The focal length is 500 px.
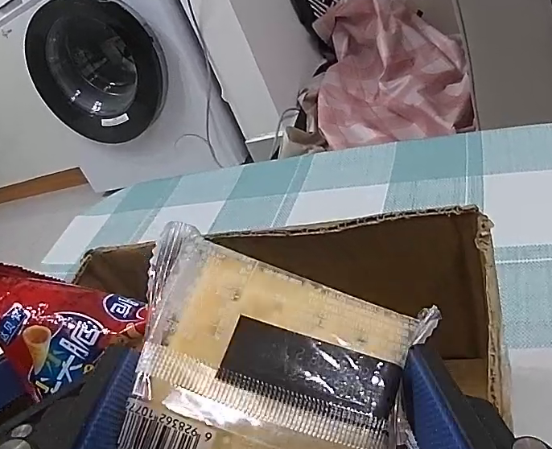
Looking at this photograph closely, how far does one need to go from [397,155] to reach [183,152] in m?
1.43

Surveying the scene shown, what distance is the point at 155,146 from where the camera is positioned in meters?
1.82

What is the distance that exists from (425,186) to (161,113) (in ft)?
4.76

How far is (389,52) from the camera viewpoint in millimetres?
1732

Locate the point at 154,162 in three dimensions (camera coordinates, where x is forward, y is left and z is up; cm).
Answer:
(188.6, 47.7, 24.2)

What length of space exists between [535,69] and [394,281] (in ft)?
3.22

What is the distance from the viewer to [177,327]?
12.6 cm

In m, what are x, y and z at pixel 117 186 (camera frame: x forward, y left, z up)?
(2.063, 0.685, 0.167)

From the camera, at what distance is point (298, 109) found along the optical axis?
1.76 m

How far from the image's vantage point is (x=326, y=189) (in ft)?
1.50

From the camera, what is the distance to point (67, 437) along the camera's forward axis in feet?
0.25

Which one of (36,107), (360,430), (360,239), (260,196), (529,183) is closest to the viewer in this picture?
(360,430)

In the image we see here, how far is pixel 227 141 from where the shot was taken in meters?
1.73

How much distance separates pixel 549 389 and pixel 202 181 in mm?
440

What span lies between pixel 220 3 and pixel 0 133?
1451 mm

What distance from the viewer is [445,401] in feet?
0.30

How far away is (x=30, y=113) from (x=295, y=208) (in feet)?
6.59

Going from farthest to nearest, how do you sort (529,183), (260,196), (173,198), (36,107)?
(36,107) > (173,198) > (260,196) > (529,183)

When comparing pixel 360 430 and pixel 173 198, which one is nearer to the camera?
pixel 360 430

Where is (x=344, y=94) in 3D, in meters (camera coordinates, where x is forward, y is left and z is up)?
(1.677, -0.241, 0.455)

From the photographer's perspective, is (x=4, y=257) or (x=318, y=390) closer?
(x=318, y=390)

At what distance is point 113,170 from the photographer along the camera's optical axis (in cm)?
200.8
